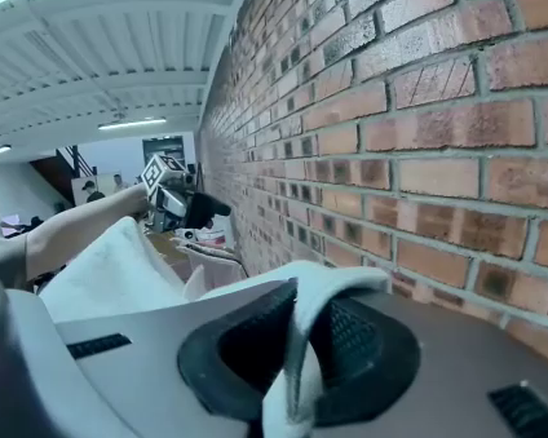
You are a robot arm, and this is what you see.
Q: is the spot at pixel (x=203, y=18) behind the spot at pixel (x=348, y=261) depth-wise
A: Yes
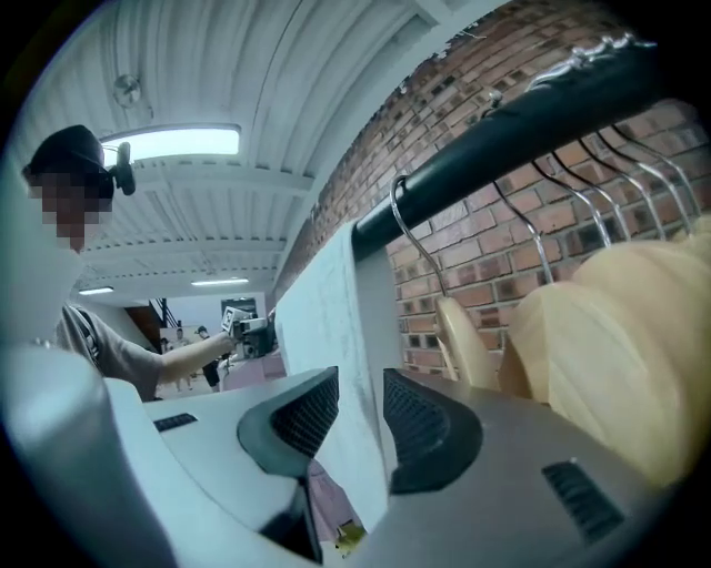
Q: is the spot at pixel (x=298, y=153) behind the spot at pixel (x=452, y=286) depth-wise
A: Yes
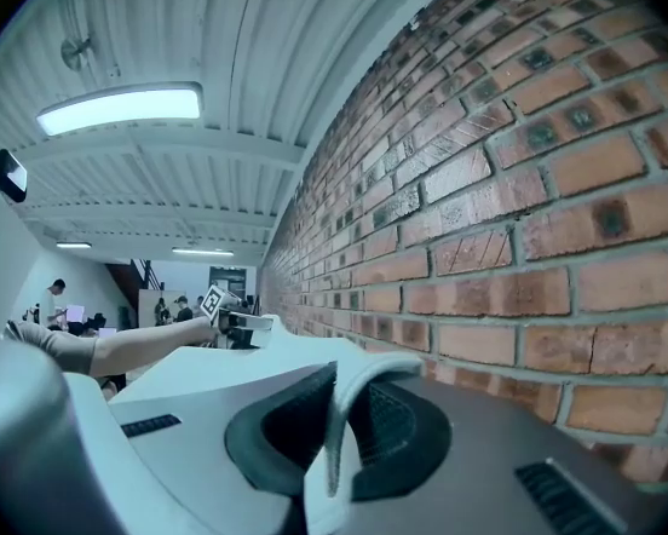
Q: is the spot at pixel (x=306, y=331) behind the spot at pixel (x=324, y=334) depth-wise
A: Yes
